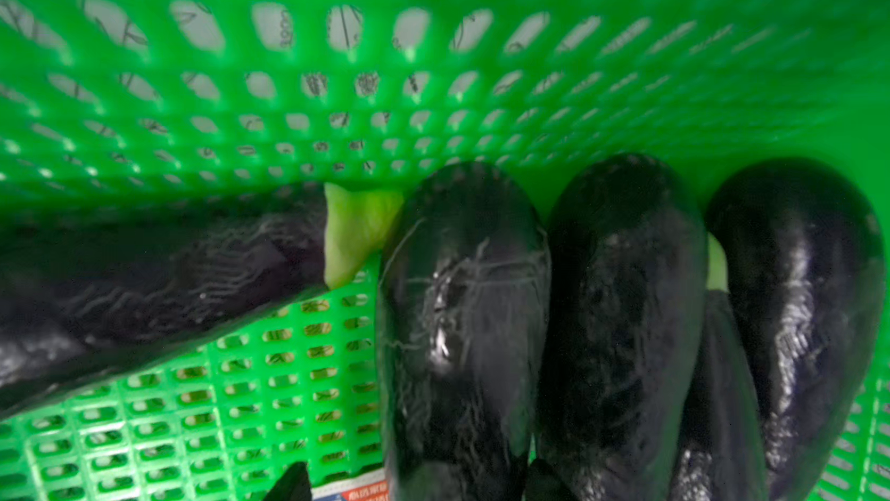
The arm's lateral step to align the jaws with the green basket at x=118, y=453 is 8.3 cm to the left.
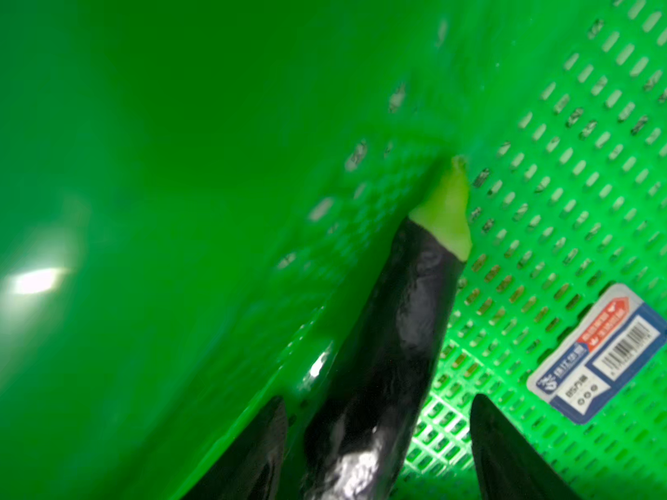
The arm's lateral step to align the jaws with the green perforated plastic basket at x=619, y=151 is 9.1 cm to the right.
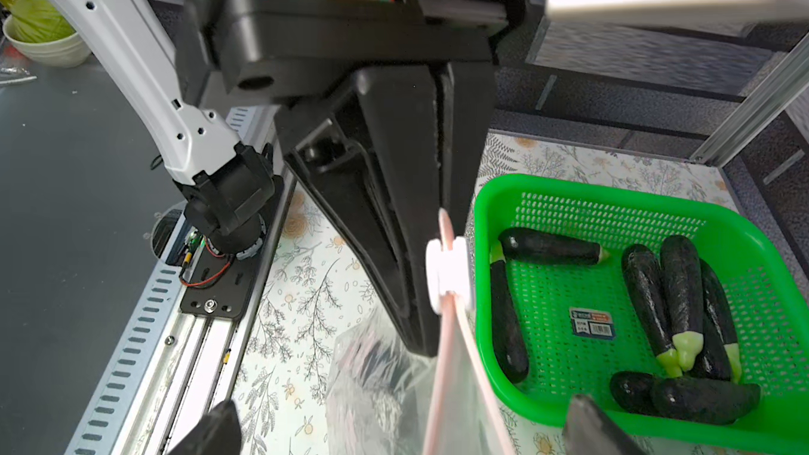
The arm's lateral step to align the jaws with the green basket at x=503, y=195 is 12.7 cm to the right.
